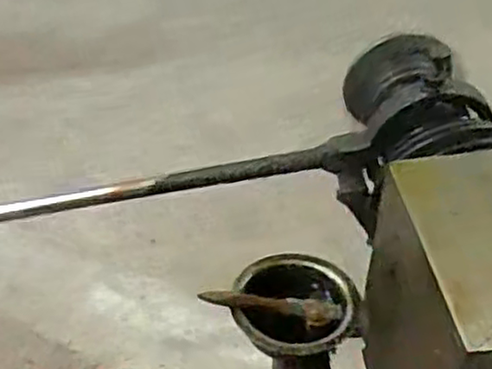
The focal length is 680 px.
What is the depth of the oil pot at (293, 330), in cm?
74.4
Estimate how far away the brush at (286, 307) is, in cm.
73.6
